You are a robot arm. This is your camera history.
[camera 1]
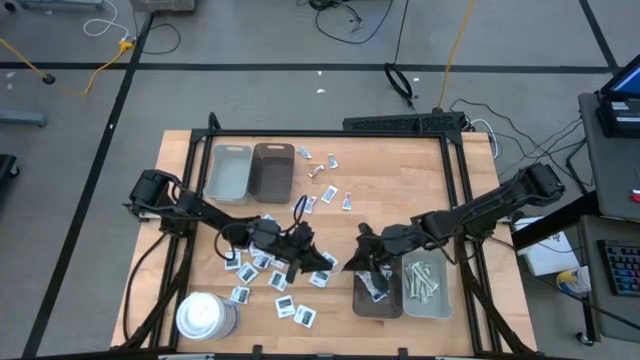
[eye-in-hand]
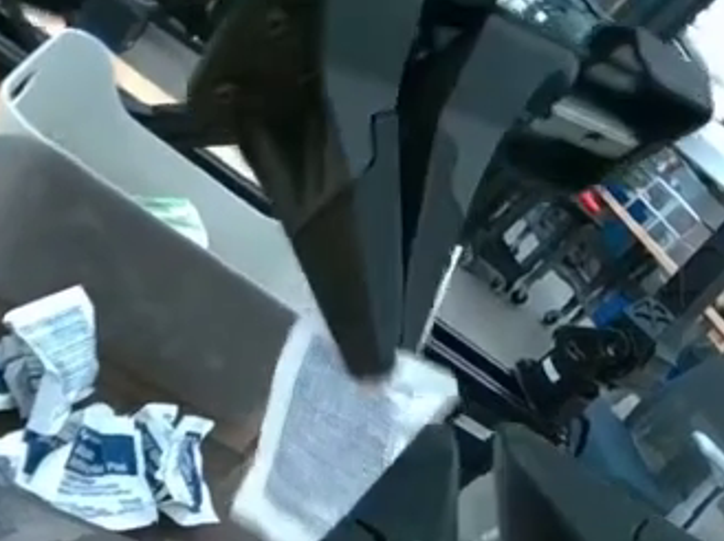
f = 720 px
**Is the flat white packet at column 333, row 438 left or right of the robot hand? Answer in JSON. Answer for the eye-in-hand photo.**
{"result": "left"}

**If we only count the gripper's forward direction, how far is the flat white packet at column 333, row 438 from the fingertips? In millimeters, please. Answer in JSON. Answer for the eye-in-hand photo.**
{"result_mm": 29}

